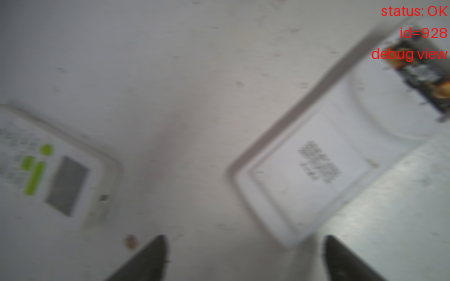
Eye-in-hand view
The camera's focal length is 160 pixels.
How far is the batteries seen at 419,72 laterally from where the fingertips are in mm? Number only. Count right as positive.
95
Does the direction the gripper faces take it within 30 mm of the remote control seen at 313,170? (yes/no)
No.
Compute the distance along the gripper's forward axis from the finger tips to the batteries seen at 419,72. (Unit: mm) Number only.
30
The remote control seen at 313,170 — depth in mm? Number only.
91
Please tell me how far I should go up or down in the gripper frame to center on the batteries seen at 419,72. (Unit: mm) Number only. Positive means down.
-86
